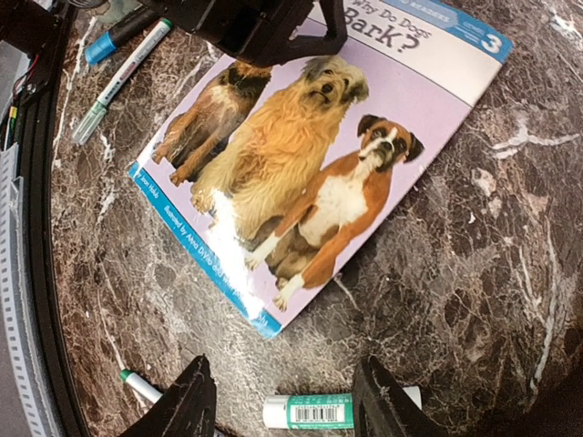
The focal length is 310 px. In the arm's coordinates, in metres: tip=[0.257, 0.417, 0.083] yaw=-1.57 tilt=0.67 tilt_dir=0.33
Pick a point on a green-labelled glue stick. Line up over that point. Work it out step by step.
Green-labelled glue stick: at (319, 411)
Going straight down, the gripper lands at: (316, 337)
Offset right in the image ≈ 0.004 m
Offset up in the image ≈ -0.037 m
Image right, in the arm's axes = (cos(yaw), sin(yaw)) = (cos(-1.57), sin(-1.57)) = (0.001, -1.000)
Image up, in the arm's axes = (-sin(yaw), cos(yaw)) = (1.000, 0.001)
Move = offset right × image right + offset up × image up = 0.004 × (0.001, -1.000) + (-0.037) × (1.000, 0.001) = (-0.037, -0.004) m
Target = tip + move = (0.257, 0.417) + (-0.037, -0.004) = (0.220, 0.413) m
Distance to move = √((-0.037)² + (-0.004)²) = 0.037 m
Lined up already (within 0.02 m)? 0.037 ≥ 0.02, so no
